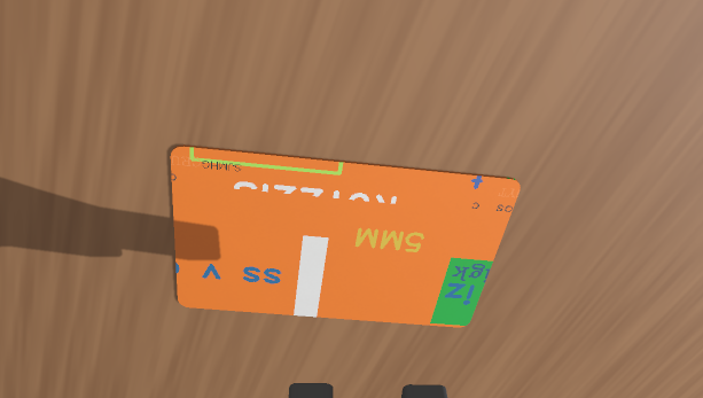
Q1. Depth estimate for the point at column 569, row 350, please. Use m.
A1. Approximately 0.189 m.

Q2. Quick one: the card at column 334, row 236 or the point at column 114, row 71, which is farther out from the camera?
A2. I'd go with the card at column 334, row 236.

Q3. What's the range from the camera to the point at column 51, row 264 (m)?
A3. Approximately 0.161 m.

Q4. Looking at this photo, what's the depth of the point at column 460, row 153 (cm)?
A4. Close to 14.5 cm.

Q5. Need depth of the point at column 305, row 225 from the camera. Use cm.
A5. Its depth is about 15.5 cm.

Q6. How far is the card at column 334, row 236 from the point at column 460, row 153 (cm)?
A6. ~3.9 cm

